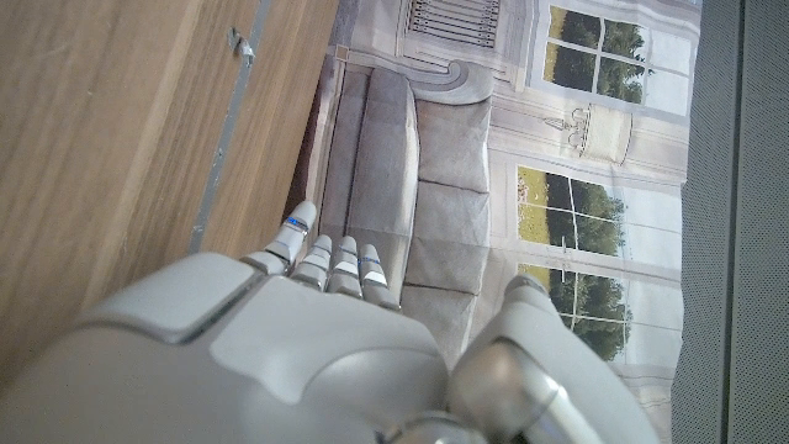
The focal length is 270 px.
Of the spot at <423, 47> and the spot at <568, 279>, the spot at <568, 279> is higher.
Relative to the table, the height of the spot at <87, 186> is 0 inches.
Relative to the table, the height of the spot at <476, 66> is 12 inches.
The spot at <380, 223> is 7 inches above the table.
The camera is 5 inches above the table.
